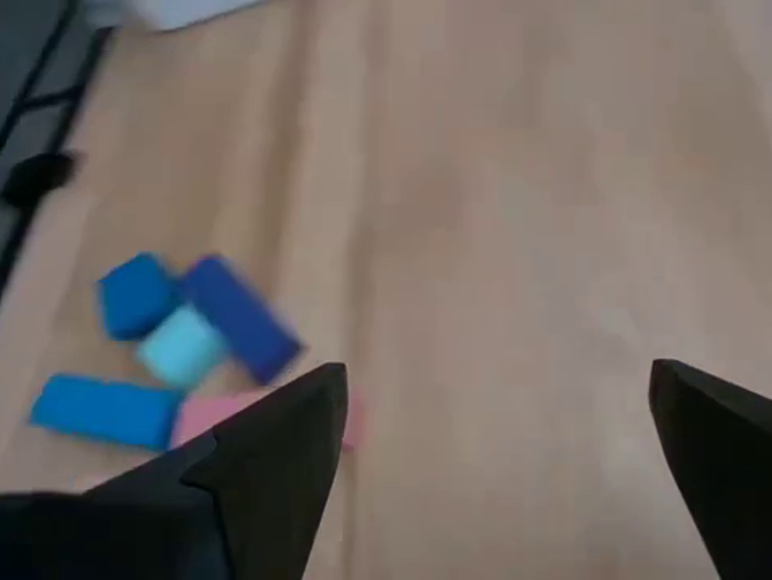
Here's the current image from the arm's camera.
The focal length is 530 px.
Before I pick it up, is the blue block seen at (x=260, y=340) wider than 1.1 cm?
Yes.
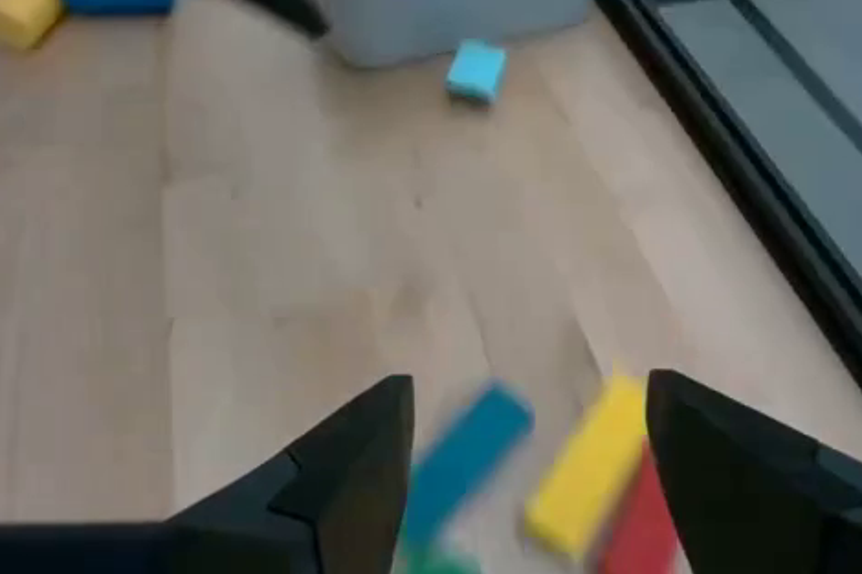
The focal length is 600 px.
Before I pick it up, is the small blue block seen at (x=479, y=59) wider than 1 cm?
Yes.
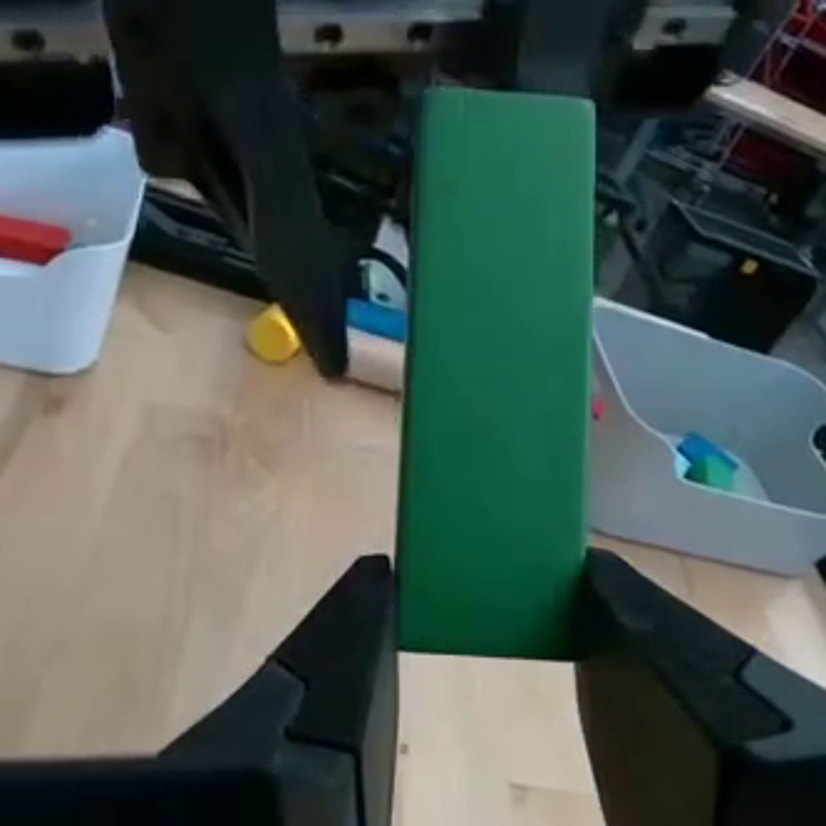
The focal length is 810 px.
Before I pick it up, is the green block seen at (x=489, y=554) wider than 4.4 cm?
No.
